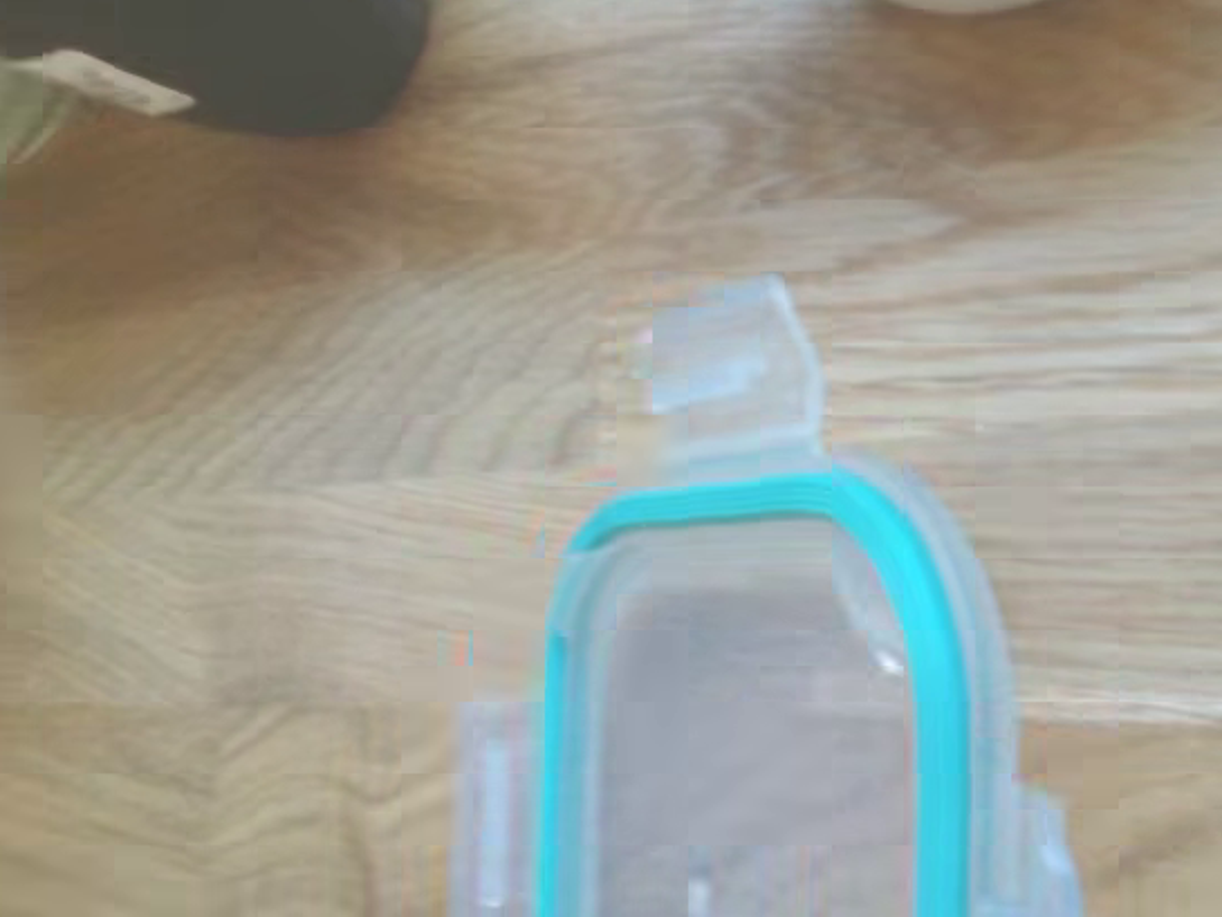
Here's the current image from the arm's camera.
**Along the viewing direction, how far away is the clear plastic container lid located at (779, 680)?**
25.0 cm

